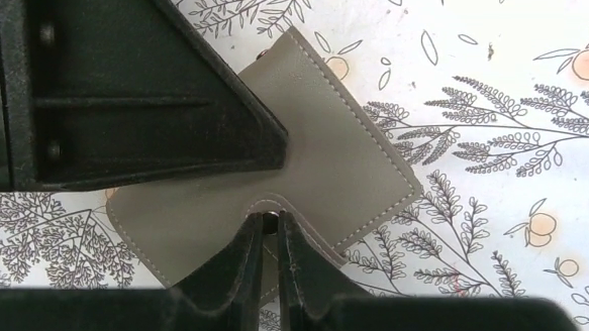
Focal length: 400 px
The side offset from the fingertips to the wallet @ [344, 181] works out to 1.1 in right.
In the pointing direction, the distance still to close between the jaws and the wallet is 0.6 in.
